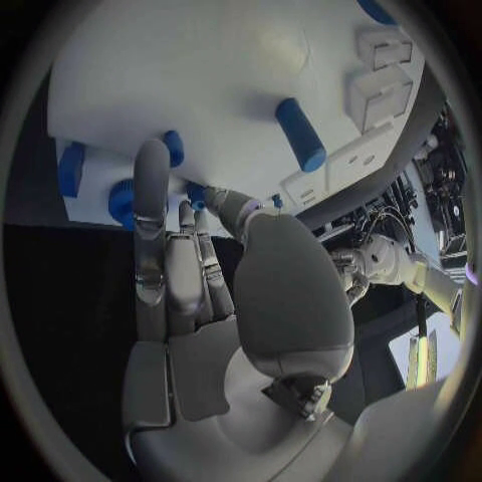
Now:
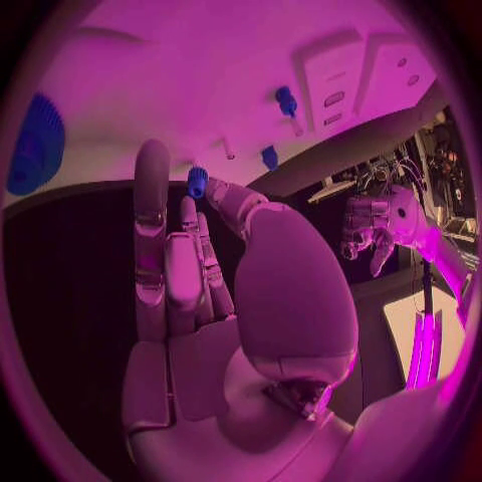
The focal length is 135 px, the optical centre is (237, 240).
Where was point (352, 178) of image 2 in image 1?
[351, 221]
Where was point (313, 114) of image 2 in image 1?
[294, 202]
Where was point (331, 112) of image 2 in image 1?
[307, 198]
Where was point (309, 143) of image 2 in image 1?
[297, 211]
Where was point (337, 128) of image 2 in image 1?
[316, 200]
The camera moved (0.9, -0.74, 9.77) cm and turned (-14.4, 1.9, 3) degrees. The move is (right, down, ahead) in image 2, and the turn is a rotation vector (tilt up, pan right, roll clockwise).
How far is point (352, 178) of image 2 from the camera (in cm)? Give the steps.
Match in image 1: (351, 221)
Lens distortion: too large to triangulate
Depth by eye: about 101.5 cm
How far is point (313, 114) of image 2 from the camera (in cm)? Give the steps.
Match in image 1: (294, 202)
Lens distortion: too large to triangulate
Depth by eye: about 10.2 cm
